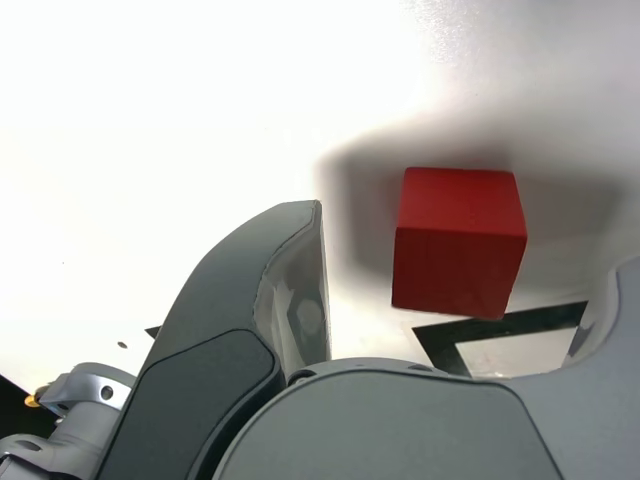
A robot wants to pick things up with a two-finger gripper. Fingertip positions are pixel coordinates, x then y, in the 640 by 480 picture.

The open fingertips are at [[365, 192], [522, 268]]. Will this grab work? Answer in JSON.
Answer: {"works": true}

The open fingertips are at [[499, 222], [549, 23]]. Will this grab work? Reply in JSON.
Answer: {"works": false, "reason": "finger_hits_object"}

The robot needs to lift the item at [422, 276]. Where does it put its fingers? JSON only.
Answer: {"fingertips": [[371, 218], [536, 231]]}

